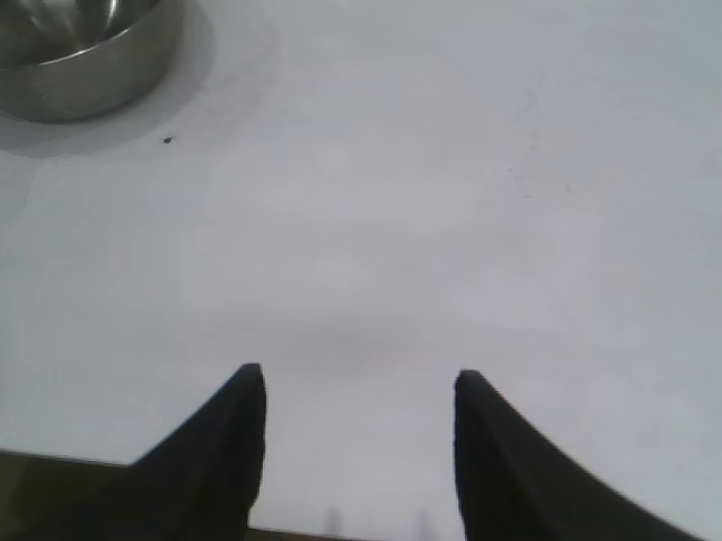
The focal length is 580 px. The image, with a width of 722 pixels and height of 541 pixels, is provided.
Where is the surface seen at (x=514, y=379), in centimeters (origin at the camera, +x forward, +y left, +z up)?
(31.8, -8.2, -6.6)

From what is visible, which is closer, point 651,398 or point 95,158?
point 651,398

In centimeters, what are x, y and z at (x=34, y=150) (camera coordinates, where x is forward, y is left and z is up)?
(40.3, 22.7, 7.4)

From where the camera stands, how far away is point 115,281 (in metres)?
0.351

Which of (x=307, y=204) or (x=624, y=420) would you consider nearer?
(x=624, y=420)

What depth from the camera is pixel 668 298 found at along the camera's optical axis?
340mm

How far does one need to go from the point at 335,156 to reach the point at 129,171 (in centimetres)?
13.8

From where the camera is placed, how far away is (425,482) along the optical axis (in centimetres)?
29.5

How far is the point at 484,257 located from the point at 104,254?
0.234 m

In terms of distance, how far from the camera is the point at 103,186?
38.5cm

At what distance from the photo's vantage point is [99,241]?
364 millimetres

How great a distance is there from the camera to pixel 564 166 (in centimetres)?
38.6

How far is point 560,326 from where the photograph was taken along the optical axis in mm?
332

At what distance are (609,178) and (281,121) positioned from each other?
0.224 m

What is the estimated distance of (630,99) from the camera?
414mm

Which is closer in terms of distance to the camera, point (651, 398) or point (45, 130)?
point (651, 398)

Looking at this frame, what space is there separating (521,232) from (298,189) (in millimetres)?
145

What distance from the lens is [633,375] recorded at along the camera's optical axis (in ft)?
1.046

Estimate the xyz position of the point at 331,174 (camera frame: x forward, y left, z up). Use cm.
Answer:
(38.4, 2.2, 5.6)

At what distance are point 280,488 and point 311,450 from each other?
0.024 metres

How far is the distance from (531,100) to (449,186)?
0.097 m
